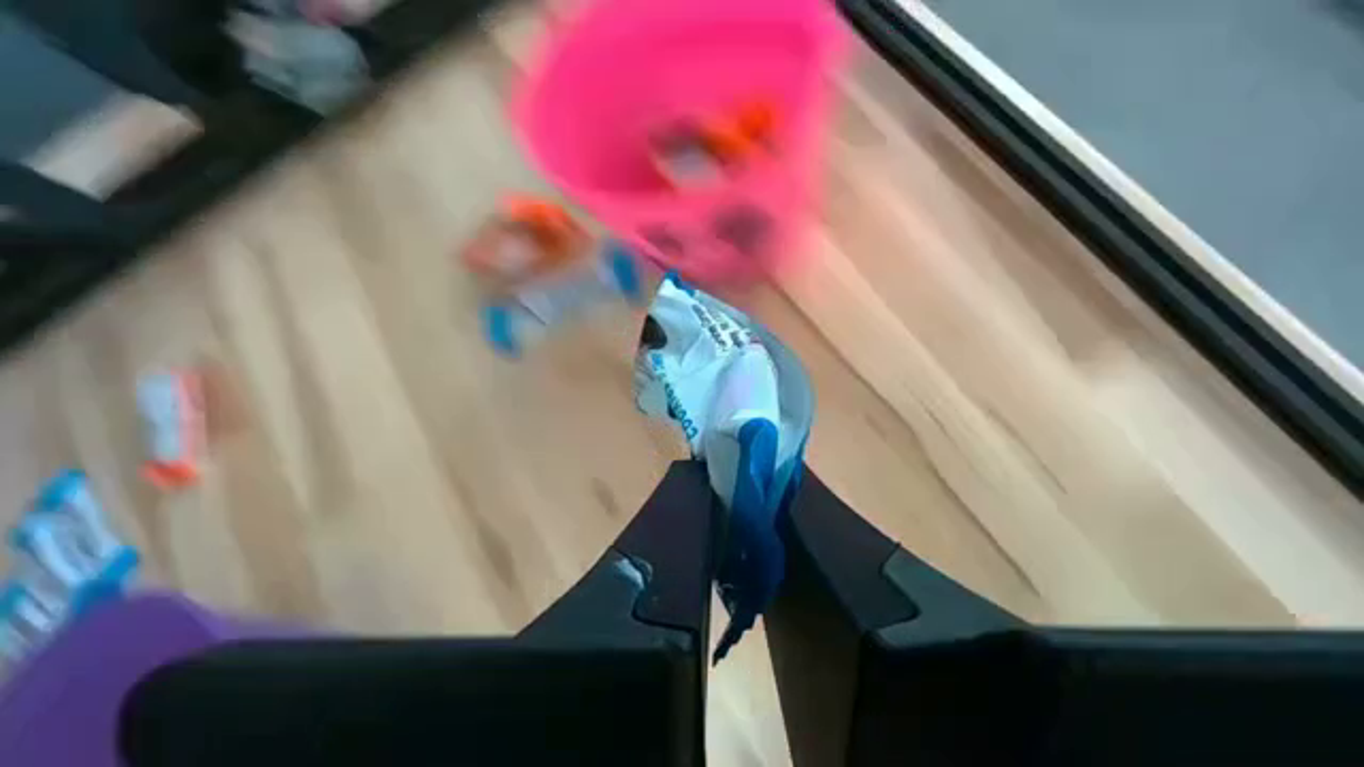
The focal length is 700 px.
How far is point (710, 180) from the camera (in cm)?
39.4
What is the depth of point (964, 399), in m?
0.339
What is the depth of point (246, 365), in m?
0.465
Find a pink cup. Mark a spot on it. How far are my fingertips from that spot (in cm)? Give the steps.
Where the fingertips would meet: pixel (747, 498), depth ≈ 10.9 cm
Pink cup: pixel (651, 62), depth ≈ 37.5 cm
Ahead = object depth - fingertip depth = 37.5 - 10.9 = 26.6 cm
Right of the fingertips ≈ -2.6 cm
Down from the fingertips ≈ -19.0 cm
Total distance = sqrt(ahead^2 + right^2 + down^2) = sqrt(26.6^2 + (-2.6)^2 + (-19.0)^2) = 32.8 cm
